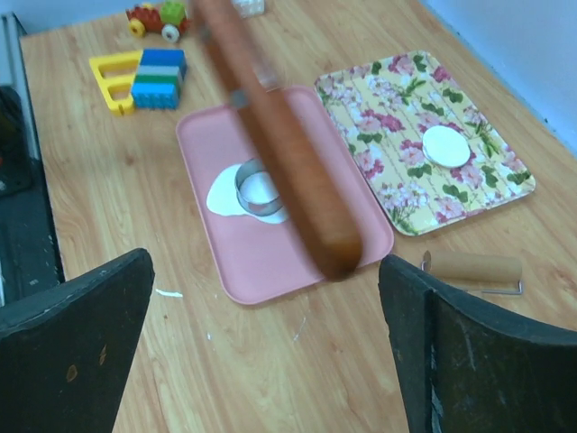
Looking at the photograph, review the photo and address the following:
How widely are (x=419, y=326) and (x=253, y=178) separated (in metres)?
0.444

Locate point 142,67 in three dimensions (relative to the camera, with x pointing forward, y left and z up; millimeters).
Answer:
(592, 226, 232)

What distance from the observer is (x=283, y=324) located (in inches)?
17.37

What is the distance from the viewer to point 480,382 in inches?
2.87

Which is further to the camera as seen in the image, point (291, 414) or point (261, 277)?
point (261, 277)

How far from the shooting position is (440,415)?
90 millimetres

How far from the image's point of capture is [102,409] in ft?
0.348

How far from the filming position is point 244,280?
0.464m

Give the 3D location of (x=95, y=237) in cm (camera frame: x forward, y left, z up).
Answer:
(48.7, 24.7, -2.7)

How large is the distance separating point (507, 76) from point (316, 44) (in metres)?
0.321

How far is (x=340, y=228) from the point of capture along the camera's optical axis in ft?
0.398

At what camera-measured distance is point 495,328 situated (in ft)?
0.228

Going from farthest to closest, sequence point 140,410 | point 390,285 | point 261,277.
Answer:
point 261,277
point 140,410
point 390,285

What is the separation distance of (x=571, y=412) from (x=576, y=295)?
0.519 metres

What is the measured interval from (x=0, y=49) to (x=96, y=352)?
77.7cm

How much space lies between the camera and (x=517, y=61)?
616 millimetres

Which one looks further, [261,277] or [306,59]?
[306,59]

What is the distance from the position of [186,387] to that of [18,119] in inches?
18.22

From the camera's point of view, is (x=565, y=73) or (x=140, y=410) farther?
(x=565, y=73)

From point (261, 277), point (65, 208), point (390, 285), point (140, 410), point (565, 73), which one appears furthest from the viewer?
point (565, 73)

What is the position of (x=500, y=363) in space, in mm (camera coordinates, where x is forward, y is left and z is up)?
(66, -36, -25)

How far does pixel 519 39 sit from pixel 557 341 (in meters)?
0.690

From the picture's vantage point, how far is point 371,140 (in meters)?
0.566
